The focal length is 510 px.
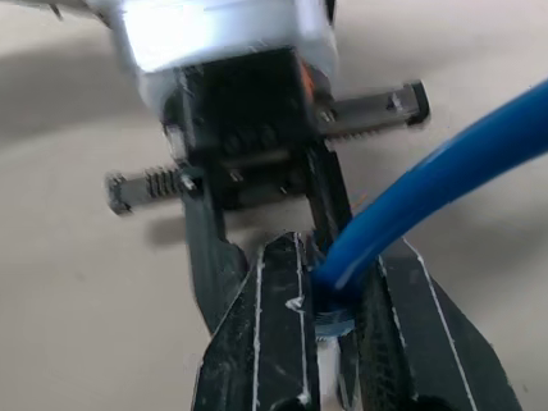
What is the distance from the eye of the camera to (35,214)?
0.190 metres

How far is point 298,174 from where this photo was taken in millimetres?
149

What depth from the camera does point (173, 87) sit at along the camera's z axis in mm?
123

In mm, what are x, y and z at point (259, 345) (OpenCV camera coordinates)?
(-2, 18, 65)

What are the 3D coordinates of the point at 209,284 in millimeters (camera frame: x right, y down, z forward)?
(-17, 21, 133)

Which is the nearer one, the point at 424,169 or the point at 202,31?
the point at 424,169

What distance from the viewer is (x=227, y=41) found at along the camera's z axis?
0.110 meters

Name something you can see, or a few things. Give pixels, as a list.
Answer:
- blue cable (516, 131)

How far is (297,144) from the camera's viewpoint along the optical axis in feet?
0.430

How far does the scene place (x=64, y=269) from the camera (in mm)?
171

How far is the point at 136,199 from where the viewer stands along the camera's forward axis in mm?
167

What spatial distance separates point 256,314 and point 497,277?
0.372 feet

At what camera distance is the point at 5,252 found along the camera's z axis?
0.589 ft

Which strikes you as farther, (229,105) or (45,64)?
(45,64)

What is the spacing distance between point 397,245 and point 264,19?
59 millimetres

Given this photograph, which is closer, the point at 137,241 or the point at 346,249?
the point at 346,249

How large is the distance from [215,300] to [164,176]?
5.3 cm
